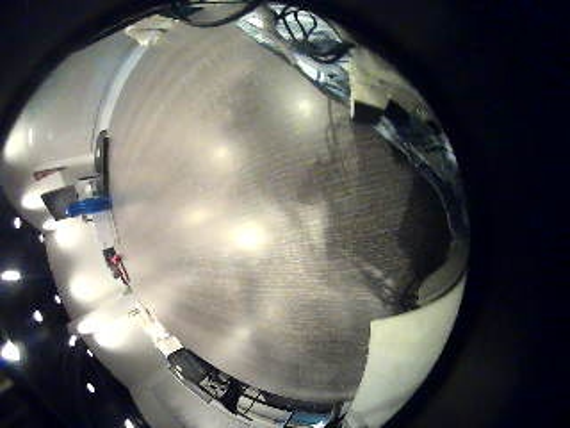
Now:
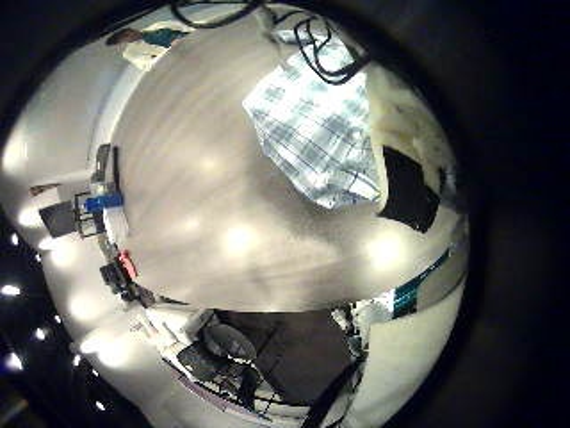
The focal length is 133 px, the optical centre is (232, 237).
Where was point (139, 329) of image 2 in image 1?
[137, 314]
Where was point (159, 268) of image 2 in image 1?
[145, 293]
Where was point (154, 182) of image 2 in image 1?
[128, 200]
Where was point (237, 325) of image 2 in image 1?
hidden
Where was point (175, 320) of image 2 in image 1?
hidden
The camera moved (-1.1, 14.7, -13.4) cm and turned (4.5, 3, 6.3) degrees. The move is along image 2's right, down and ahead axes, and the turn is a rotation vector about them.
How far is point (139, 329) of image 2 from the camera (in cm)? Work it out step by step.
In image 1: (137, 314)
Lens distortion: too large to triangulate
Depth ≈ 288.2 cm
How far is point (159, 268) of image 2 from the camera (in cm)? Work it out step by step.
In image 1: (145, 293)
Lens distortion: too large to triangulate
Depth ≈ 52.9 cm
